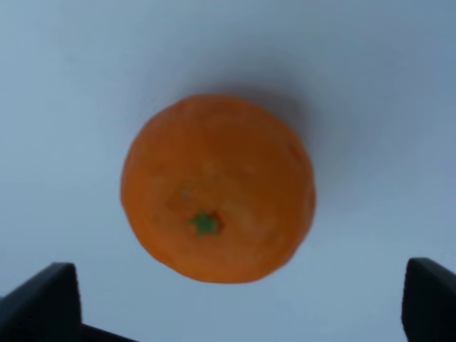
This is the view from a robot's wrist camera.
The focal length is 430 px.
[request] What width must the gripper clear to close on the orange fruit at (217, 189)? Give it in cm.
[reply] 7.4 cm
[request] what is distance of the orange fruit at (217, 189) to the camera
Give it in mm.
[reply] 147 mm
